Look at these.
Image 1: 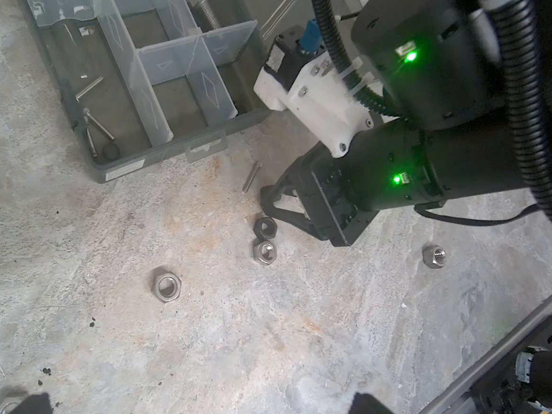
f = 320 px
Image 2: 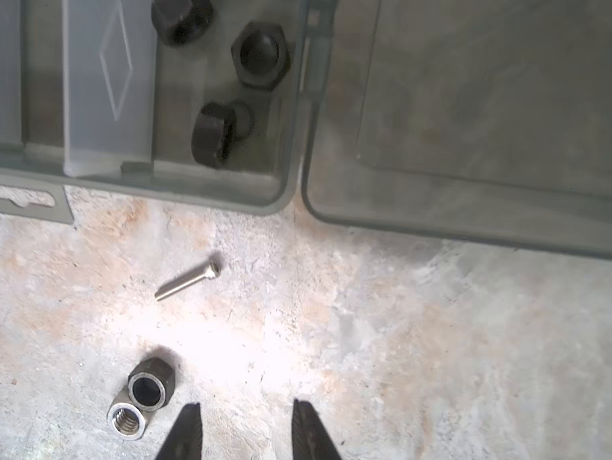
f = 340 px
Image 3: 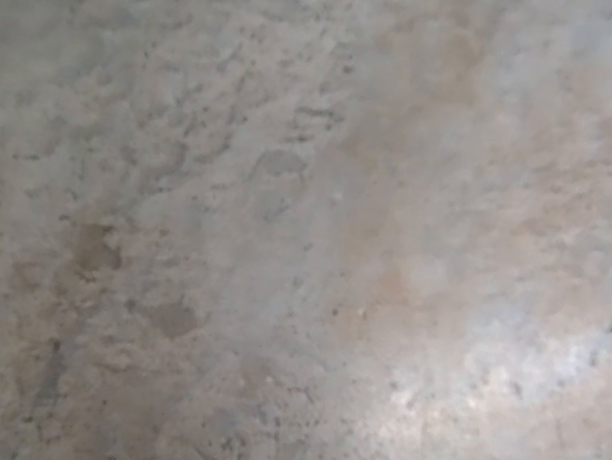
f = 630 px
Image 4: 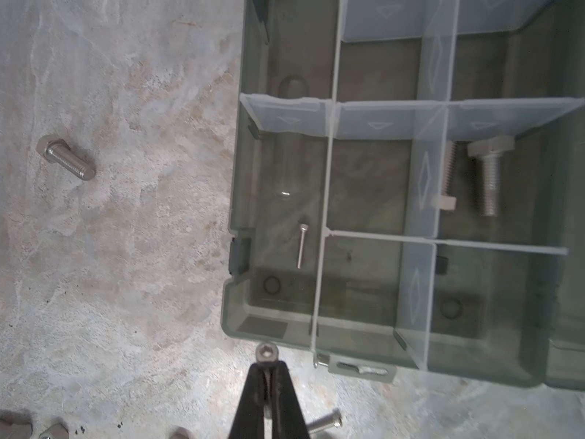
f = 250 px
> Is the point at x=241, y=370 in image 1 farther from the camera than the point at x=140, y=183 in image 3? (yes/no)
Yes
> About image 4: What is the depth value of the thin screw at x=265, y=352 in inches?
3.6 inches
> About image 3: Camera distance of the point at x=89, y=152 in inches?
3.0 inches
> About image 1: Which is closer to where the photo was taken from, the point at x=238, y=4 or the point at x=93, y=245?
The point at x=93, y=245
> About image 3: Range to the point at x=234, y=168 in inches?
3.2 inches
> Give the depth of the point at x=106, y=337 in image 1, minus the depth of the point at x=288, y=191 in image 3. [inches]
6.0 inches
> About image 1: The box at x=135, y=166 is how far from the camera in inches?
10.0 inches
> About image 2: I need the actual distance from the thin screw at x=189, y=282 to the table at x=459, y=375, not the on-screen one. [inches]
5.1 inches
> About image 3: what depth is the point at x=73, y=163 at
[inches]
3.0 inches
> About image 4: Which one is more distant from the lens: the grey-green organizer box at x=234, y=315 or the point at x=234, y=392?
The point at x=234, y=392
